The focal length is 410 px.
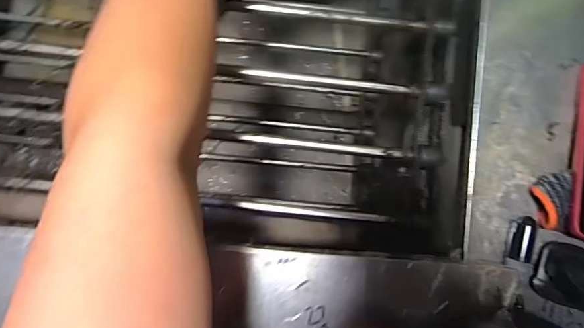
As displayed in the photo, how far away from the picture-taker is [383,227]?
0.469 m

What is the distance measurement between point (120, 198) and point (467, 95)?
12.37 inches

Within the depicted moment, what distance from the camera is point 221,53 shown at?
1.032 metres

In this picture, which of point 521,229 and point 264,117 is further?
point 264,117

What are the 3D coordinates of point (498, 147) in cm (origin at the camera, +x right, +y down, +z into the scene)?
(18.9, -1.5, 37.2)

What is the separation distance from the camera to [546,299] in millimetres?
357

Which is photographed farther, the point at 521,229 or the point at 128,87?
the point at 521,229

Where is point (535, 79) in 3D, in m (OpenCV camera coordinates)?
(0.223, -0.078, 0.370)

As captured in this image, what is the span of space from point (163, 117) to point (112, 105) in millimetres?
23

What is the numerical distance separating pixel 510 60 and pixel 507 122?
58mm

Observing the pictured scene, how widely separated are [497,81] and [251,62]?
0.752 metres

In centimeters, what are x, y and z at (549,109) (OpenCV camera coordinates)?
(23.7, -5.1, 37.4)

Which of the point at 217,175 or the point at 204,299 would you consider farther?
the point at 217,175

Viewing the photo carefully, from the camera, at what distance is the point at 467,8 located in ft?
1.256

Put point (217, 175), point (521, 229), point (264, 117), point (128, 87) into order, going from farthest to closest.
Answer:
point (217, 175) > point (264, 117) > point (521, 229) > point (128, 87)

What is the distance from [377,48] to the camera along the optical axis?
0.679 meters

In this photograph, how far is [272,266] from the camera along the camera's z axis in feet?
1.153

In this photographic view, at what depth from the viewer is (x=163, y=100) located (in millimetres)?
203

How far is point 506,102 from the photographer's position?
37.0cm

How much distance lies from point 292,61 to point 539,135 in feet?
2.385

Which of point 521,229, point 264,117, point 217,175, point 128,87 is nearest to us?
point 128,87

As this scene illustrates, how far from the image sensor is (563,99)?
1.220 feet

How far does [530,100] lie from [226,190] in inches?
31.67
